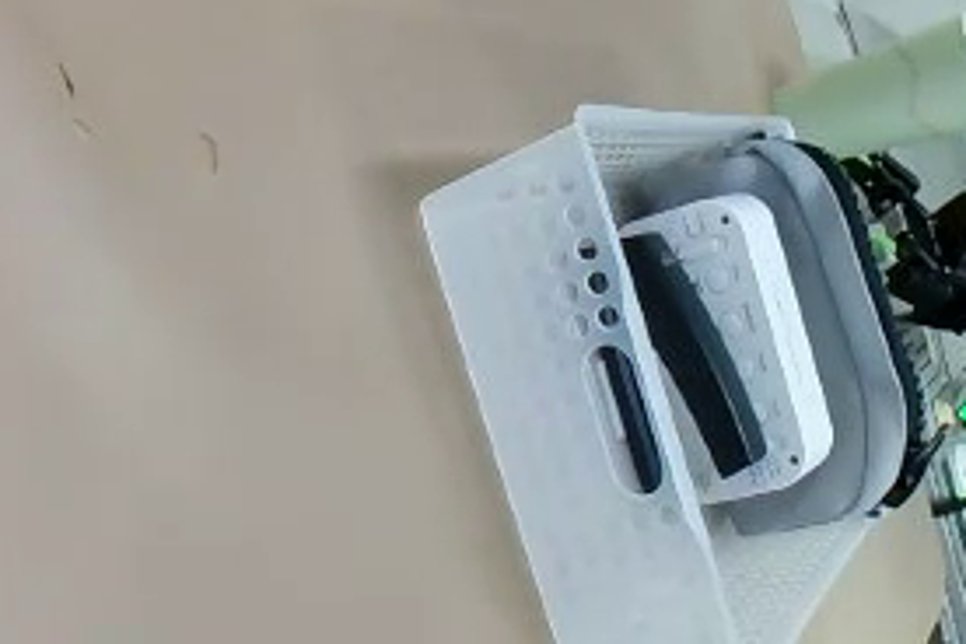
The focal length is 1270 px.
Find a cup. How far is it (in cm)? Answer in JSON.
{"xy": [894, 96], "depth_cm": 87.7}
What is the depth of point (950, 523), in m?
1.865
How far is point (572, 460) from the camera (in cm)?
44.5
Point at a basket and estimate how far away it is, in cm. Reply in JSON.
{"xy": [631, 586], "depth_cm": 44.6}
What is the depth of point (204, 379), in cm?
33.4
